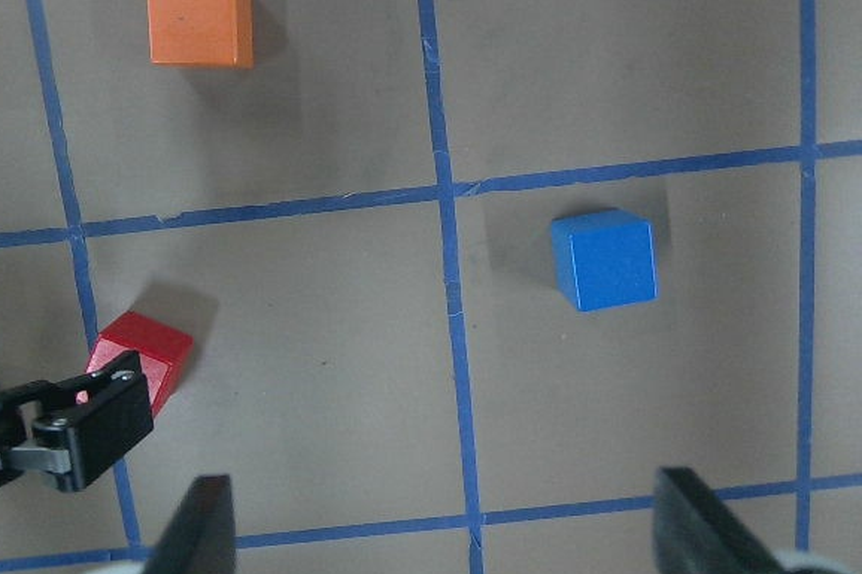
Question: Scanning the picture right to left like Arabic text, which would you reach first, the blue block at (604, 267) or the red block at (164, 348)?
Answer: the blue block

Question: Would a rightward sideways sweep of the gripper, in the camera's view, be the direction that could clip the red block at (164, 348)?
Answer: no

